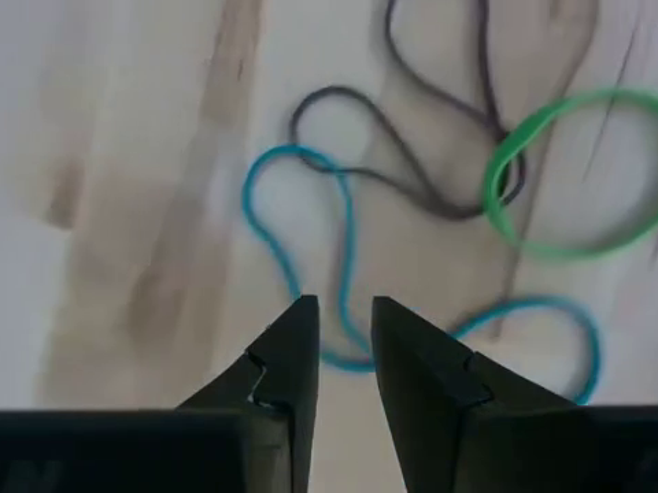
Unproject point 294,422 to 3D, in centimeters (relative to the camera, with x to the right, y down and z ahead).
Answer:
(-0.5, 2.6, 6.6)

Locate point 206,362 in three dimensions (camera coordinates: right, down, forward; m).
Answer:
(-0.041, 0.039, 0.149)

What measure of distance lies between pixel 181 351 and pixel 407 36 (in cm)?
12.6

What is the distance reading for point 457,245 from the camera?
0.470ft

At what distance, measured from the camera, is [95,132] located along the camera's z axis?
0.477ft

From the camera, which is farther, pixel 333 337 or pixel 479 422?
pixel 333 337

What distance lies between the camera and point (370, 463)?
14.9 cm

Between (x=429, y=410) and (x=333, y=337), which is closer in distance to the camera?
(x=429, y=410)

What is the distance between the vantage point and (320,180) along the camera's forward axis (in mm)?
144

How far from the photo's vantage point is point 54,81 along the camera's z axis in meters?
0.145

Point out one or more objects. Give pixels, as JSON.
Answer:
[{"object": "blue band", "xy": [342, 296]}]

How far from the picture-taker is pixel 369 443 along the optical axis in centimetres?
14.8

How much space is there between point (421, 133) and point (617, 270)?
0.244 feet

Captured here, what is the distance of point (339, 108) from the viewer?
14.2cm

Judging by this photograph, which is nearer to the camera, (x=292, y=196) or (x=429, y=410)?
(x=429, y=410)

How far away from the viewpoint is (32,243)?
0.488ft

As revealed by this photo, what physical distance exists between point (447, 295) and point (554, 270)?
3.4 centimetres

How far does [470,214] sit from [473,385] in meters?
0.087
